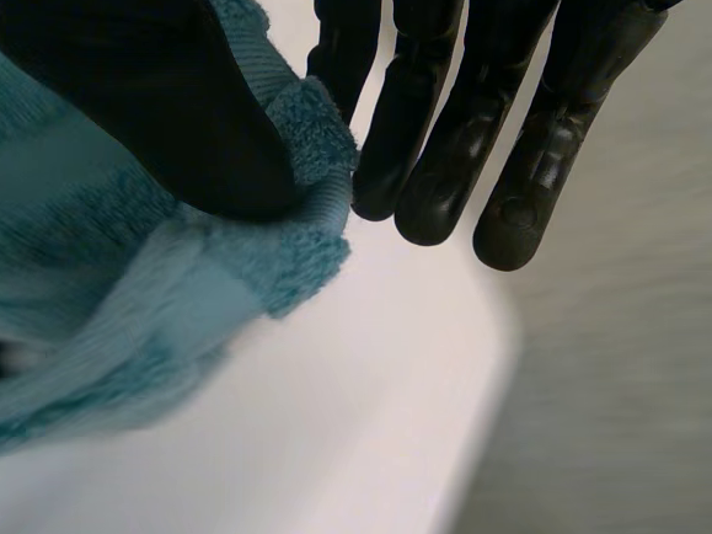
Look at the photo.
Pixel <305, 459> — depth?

Roughly 33.1 cm.

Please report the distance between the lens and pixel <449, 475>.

Roughly 46.7 cm.

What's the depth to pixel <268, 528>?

Roughly 29.4 cm.

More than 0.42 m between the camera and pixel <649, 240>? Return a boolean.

True

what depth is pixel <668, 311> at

Roughly 57.7 cm.

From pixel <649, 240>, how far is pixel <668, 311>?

Roughly 9.4 cm.

